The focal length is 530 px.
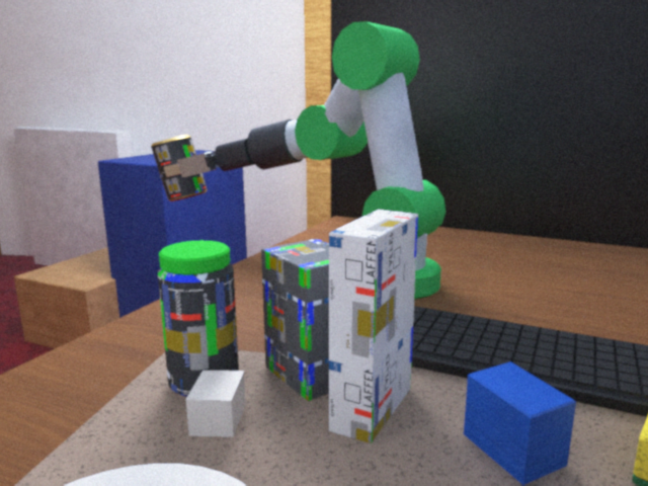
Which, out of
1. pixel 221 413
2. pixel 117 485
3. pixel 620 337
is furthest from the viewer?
pixel 620 337

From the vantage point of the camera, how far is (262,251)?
510 mm

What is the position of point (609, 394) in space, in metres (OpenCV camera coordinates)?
(0.255, 0.136, 0.461)

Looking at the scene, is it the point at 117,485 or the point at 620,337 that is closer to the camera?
the point at 117,485

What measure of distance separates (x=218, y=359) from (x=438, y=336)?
0.237 m

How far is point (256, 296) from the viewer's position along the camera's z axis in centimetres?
74.2

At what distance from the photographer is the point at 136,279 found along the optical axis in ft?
6.774

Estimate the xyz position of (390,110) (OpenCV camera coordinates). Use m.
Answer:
(0.088, -0.174, 0.694)

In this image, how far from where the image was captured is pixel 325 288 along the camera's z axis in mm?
466

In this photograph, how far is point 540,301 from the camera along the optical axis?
28.08 inches

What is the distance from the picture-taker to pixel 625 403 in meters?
0.454

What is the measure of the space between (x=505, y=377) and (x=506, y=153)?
2.335 ft

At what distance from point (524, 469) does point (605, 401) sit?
145mm

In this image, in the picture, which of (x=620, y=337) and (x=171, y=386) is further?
(x=620, y=337)

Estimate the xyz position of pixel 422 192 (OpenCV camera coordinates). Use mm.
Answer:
(135, -69, 717)

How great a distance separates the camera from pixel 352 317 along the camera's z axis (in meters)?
0.402

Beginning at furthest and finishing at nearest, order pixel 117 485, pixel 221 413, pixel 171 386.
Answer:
1. pixel 171 386
2. pixel 221 413
3. pixel 117 485

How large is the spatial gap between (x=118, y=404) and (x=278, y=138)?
50.0 centimetres

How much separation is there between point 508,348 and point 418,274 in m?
0.198

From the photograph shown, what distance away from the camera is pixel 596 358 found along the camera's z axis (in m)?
0.520

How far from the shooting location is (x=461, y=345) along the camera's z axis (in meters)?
0.550

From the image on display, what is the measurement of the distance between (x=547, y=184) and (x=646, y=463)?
72.7 cm
